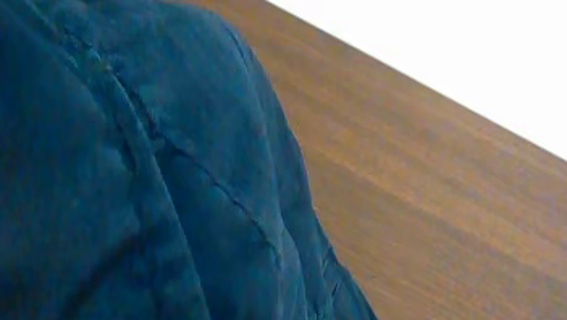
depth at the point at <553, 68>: 533 mm
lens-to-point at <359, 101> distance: 548 mm
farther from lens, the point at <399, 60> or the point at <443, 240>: the point at <399, 60>
